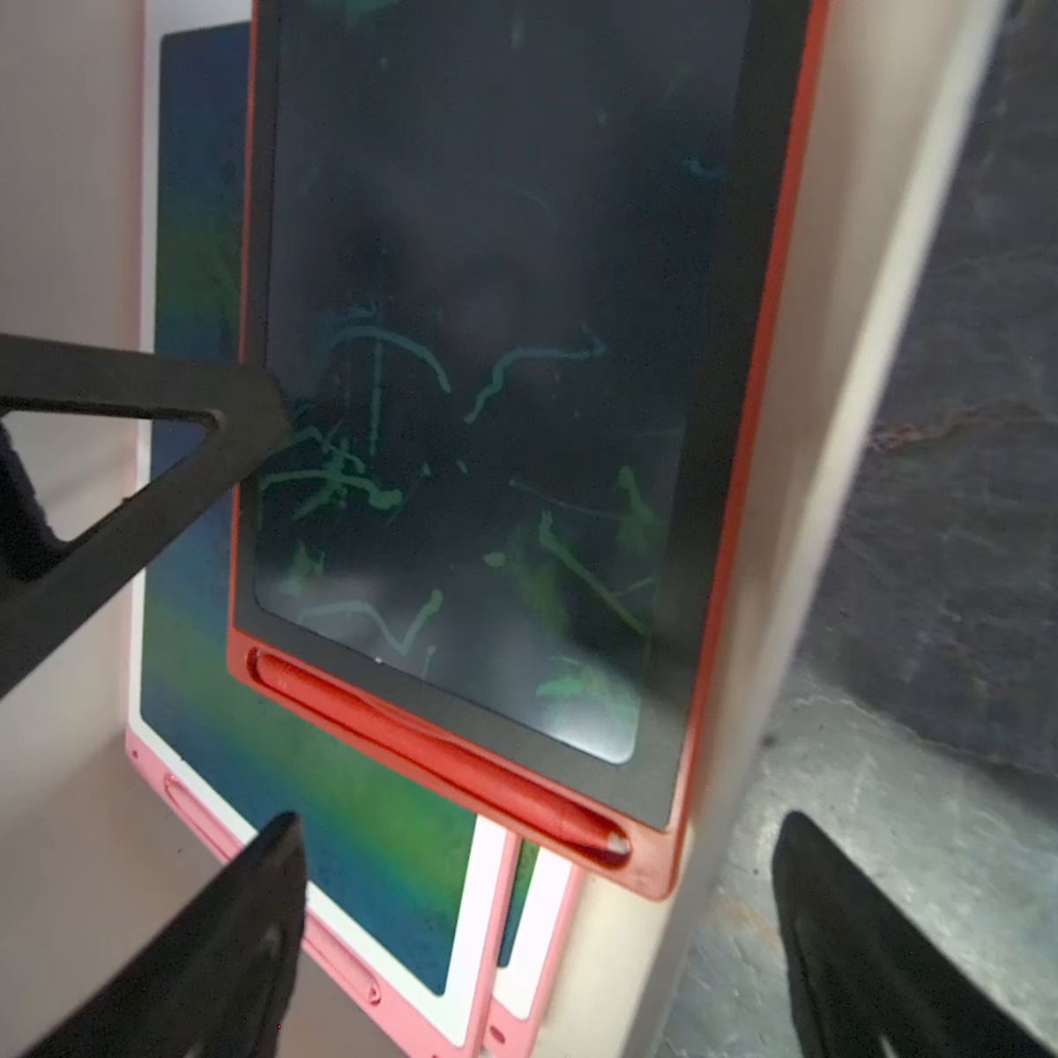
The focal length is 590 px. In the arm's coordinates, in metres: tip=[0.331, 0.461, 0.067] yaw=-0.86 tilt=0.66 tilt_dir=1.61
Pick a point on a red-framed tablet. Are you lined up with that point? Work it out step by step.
Red-framed tablet: pixel (525, 178)
Going straight down, the gripper lands at: (584, 803)
Gap right in the image ≈ -0.012 m
Gap up in the image ≈ 0.105 m
Image right, in the arm's axes = (cos(yaw), sin(yaw)) = (cos(-0.86), sin(-0.86)) = (0.652, -0.758)
Image up, in the arm's axes = (-sin(yaw), cos(yaw)) = (0.758, 0.652)
Move = gap right × image right + gap up × image up = -0.012 × (0.652, -0.758) + 0.105 × (0.758, 0.652) = (0.072, 0.078) m
New position = tip + move = (0.331, 0.461) + (0.072, 0.078) = (0.403, 0.539) m
Length of the move = √(0.072² + 0.078²) = 0.106 m
Lined up (within 0.02 m)? 0.106 ≥ 0.02, so no
